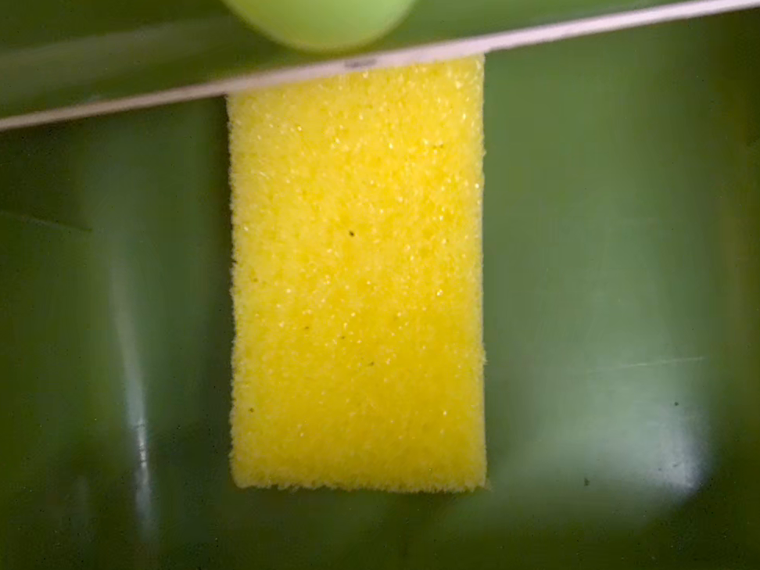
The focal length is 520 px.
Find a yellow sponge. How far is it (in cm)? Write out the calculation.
Location: (358, 360)
Edges: (233, 276), (480, 274)
Size in pixels = sqrt((480 - 233)^2 + (276 - 274)^2) = 247 px
Physical size ≈ 6.6 cm
Distance = focal length * physical size / size in pixels = 520 * 6.6 / 247 = 13.9 cm
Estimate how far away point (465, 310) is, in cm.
13.6
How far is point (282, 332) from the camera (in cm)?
13.8
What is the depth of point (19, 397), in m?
0.124
